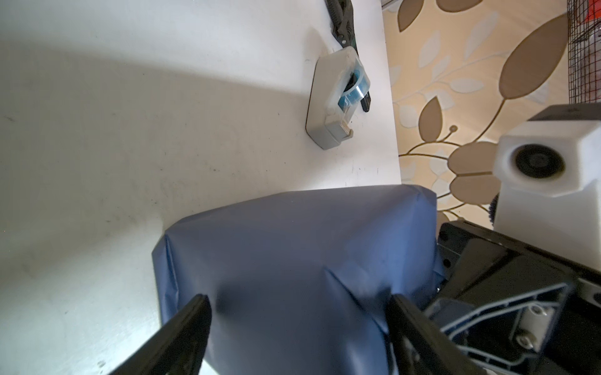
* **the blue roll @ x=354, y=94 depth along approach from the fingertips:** 0.220m
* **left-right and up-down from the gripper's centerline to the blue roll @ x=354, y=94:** right: 0.072m / up: 0.067m
